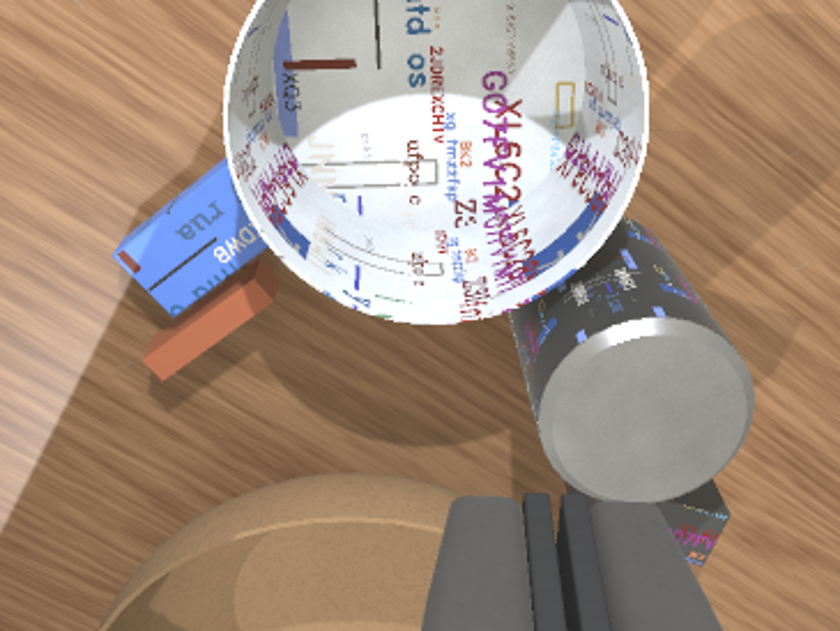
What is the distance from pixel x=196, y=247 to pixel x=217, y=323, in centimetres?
3
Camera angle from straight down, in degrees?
26
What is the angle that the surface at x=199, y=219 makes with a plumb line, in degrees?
90
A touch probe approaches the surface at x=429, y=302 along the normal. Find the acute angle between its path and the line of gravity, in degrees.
89
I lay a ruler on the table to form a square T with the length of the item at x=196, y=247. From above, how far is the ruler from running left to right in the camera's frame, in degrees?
56
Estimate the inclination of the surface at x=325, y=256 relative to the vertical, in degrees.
3
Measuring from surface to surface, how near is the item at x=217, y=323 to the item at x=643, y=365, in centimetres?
10
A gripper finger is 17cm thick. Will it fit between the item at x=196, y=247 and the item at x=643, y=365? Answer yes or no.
No
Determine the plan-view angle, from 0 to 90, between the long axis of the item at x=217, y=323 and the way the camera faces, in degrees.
56
